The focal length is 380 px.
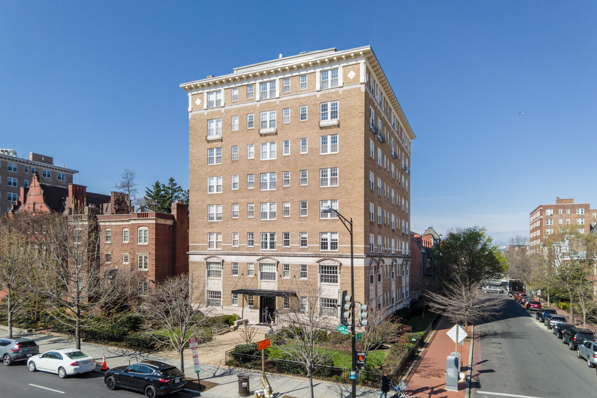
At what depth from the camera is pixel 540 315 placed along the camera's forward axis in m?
48.5

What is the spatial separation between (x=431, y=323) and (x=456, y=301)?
675 cm

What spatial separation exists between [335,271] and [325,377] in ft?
47.0

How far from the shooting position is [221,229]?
42281mm

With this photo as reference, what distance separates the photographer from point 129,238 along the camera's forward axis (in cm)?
4609

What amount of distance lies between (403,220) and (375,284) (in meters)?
22.9

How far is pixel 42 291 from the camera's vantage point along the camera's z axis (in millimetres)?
29969

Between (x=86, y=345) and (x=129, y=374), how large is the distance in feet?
45.4

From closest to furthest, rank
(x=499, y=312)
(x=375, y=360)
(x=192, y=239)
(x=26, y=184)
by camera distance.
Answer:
(x=375, y=360), (x=192, y=239), (x=499, y=312), (x=26, y=184)

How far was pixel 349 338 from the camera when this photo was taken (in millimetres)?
28359

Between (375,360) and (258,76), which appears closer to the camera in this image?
(375,360)

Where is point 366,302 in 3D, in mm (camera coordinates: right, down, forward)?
(6315, 9588, 35312)

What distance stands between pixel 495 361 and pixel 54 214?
48189mm

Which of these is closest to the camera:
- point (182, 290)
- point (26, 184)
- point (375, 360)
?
point (375, 360)

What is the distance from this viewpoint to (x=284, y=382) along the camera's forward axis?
22406mm

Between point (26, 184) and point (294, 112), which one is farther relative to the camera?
point (26, 184)

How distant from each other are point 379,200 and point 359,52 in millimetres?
15924

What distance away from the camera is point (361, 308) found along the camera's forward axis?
17656 mm

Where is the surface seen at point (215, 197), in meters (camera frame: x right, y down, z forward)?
(-9.27, -0.15, 42.81)

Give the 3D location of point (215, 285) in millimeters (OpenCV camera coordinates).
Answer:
(-9032, 9455, 41719)

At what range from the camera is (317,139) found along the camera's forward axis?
126ft

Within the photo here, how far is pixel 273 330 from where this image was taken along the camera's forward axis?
3438 centimetres

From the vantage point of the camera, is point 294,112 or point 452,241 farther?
point 452,241
